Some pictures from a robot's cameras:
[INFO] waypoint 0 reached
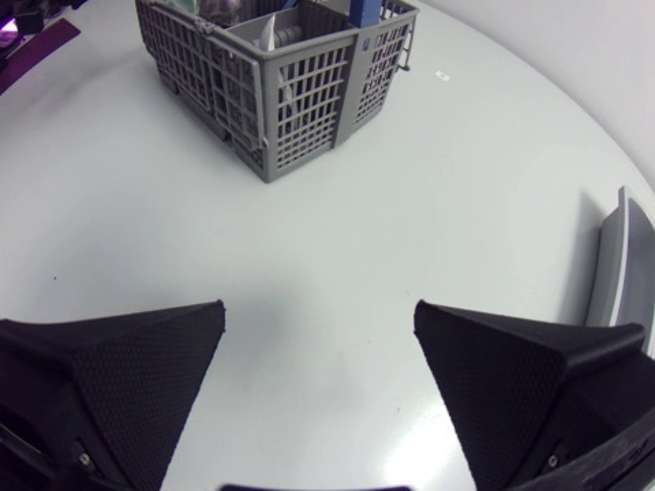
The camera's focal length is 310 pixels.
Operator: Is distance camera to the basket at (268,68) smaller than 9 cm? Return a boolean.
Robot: False
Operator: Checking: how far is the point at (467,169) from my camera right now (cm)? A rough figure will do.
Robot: Approx. 27 cm.
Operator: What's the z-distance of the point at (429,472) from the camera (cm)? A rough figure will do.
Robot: Approx. 16 cm.
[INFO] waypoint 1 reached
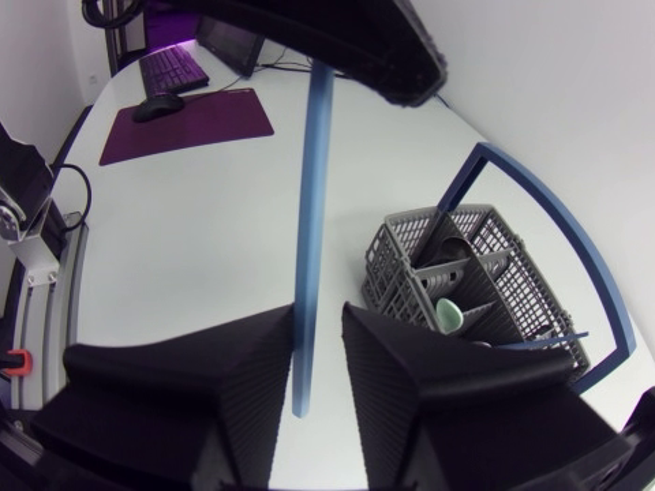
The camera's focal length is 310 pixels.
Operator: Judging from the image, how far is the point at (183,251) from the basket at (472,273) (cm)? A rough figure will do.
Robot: Approx. 33 cm.
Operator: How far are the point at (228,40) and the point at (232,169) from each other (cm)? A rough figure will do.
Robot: Approx. 62 cm.
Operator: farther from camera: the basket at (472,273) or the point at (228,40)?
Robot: The point at (228,40).
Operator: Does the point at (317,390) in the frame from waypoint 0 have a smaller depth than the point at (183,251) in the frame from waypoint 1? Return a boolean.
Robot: True
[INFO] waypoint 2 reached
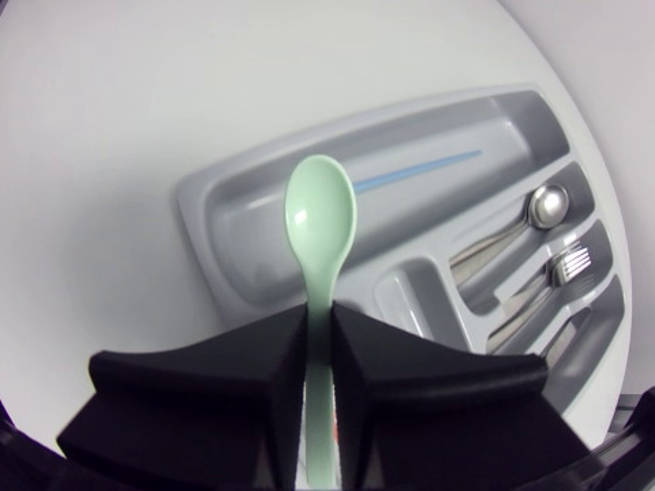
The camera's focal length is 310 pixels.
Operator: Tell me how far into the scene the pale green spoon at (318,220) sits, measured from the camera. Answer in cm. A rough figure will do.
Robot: Approx. 10 cm.
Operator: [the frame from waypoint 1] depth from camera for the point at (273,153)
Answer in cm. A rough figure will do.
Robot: Approx. 52 cm.
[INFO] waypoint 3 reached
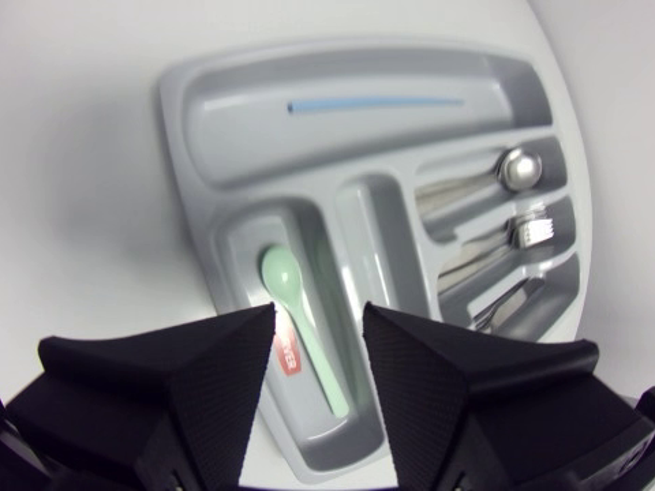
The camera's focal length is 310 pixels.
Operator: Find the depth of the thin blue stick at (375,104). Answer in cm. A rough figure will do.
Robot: Approx. 22 cm.
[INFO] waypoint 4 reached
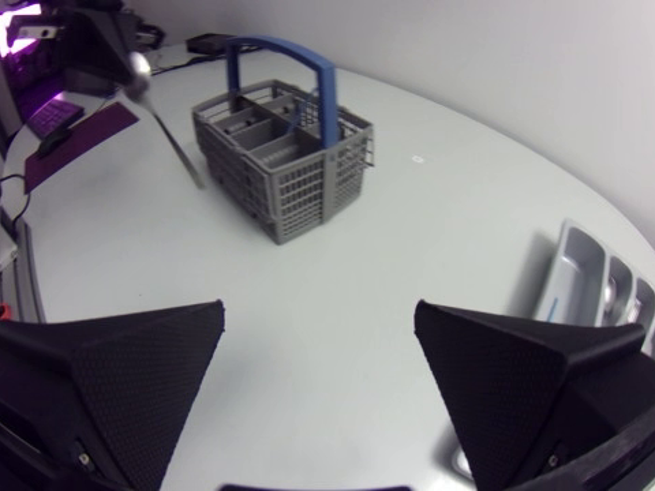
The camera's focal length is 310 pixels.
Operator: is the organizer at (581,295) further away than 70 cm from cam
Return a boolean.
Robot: False
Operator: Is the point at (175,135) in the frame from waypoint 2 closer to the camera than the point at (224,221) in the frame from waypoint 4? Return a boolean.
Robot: True
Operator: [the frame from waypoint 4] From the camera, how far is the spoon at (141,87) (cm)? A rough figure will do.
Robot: Approx. 16 cm.
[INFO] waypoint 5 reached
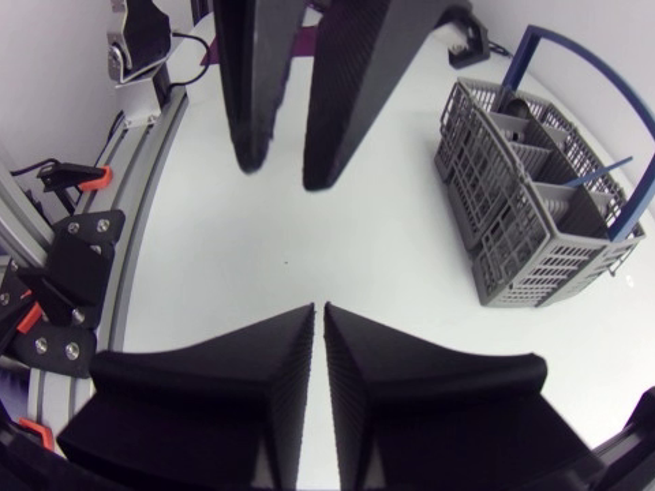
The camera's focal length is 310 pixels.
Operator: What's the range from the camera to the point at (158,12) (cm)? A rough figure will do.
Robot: Approx. 26 cm.
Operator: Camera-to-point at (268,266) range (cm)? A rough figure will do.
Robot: Approx. 27 cm.
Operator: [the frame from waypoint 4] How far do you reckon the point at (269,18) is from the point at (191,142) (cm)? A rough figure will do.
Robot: Approx. 67 cm.
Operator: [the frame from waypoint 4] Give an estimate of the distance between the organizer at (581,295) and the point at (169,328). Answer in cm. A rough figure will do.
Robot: Approx. 47 cm.
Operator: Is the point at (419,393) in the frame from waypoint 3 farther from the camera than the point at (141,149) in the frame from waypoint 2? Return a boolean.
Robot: False
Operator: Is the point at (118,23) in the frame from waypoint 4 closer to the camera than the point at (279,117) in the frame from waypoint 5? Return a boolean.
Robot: True
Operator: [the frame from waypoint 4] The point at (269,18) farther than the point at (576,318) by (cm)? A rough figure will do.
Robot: Approx. 55 cm.
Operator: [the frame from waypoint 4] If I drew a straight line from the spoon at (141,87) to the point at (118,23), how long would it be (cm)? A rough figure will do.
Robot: Approx. 7 cm.
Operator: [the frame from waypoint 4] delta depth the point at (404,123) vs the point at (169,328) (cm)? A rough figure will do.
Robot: Approx. 52 cm.
